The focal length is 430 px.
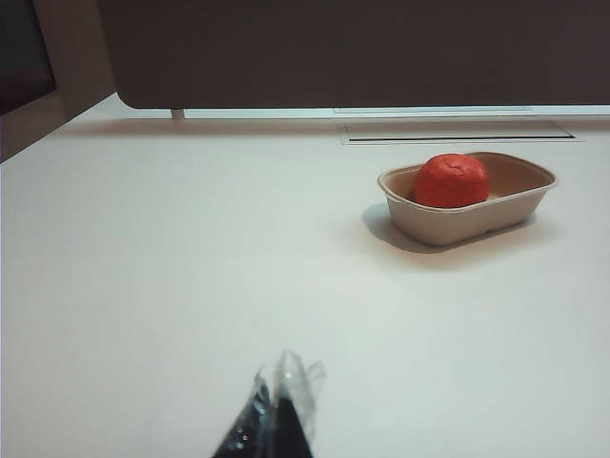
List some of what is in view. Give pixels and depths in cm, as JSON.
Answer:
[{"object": "lunchbox", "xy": [467, 215], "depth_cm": 40.3}]

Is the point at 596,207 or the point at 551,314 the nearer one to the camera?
the point at 551,314

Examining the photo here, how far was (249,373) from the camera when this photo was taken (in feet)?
0.96

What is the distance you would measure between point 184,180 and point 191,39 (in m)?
0.31

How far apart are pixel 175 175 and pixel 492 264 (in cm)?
42.0

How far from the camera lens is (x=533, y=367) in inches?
11.68

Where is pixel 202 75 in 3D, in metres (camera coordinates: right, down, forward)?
(-0.200, -0.279, 0.785)

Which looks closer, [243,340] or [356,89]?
[243,340]

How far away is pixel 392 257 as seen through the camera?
1.364 feet

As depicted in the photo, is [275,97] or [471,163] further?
[275,97]

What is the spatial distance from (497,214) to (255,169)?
12.99 inches

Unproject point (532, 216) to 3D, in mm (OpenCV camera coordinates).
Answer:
(245, -16, 485)

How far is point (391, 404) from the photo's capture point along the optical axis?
0.892 ft

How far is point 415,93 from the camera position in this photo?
800 millimetres

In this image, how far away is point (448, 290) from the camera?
0.37 metres

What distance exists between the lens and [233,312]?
1.145 feet

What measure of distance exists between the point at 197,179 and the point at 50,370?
1.087ft

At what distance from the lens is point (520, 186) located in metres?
0.50
